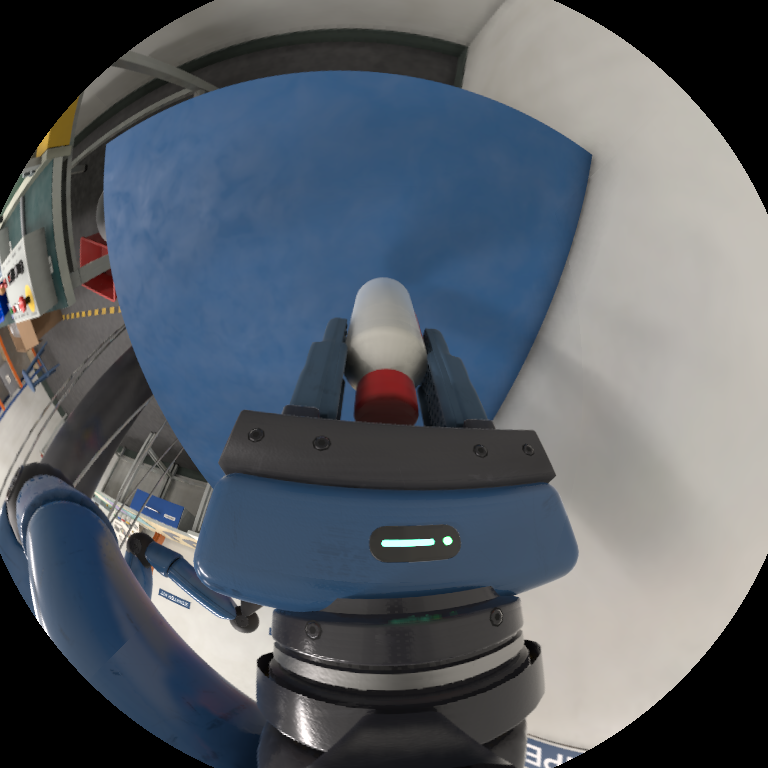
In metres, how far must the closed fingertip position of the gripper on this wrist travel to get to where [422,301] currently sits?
0.124

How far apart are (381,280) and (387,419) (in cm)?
11.9

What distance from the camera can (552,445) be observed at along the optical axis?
236mm

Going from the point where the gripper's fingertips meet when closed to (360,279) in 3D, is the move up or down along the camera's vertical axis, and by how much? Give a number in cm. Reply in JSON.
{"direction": "up", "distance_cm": 7.8}

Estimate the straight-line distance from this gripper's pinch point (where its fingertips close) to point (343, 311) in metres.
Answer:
0.124

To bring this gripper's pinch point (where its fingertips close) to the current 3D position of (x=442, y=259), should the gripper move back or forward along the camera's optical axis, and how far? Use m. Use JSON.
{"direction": "forward", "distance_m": 0.071}

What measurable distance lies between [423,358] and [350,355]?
36 mm

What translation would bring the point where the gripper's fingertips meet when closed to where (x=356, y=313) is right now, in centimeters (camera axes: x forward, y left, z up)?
(-0.5, 1.6, 1.7)

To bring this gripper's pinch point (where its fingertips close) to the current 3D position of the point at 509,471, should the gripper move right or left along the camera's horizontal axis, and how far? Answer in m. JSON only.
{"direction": "right", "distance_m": 0.035}

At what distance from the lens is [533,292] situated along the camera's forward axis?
241mm

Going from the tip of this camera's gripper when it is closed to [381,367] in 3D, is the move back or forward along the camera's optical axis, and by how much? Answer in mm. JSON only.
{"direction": "back", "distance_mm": 41}

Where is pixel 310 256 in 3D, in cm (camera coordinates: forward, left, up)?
(21.6, 7.1, 12.3)

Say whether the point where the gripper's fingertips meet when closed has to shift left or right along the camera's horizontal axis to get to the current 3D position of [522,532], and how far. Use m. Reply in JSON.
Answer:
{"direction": "right", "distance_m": 0.033}

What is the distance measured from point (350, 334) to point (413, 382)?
0.041 m

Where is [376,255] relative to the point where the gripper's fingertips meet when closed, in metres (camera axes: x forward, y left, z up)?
(0.068, 0.007, 0.098)

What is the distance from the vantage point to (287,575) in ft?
0.114

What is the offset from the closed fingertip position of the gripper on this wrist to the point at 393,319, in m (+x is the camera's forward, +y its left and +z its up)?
(-0.028, -0.005, 0.008)

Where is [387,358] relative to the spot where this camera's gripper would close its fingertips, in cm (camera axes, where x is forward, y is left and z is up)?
(-4.0, -0.2, -1.3)

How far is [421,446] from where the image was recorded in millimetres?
65

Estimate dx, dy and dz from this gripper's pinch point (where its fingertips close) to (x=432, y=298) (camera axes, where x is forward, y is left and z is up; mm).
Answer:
(98, -51, 64)
